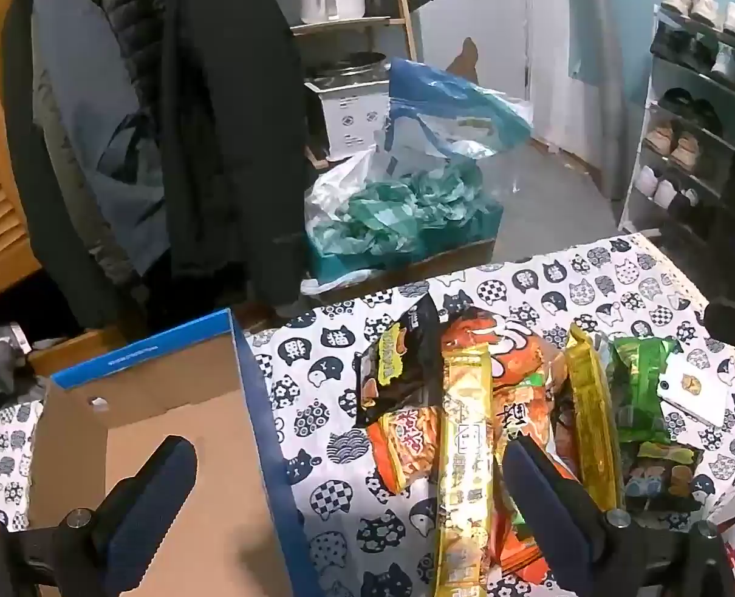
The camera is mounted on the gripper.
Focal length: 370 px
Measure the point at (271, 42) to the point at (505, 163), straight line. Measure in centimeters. Straight line: 38.4 cm.
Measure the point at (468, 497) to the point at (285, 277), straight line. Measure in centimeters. Straight line: 39.4 cm.
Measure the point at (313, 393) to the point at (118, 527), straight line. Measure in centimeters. Straight line: 31.4 cm.
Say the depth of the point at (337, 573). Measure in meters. It's 0.237 m away.
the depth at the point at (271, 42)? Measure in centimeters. Maybe 40.7 cm.
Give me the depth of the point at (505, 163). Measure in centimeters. Depth: 52.6 cm.
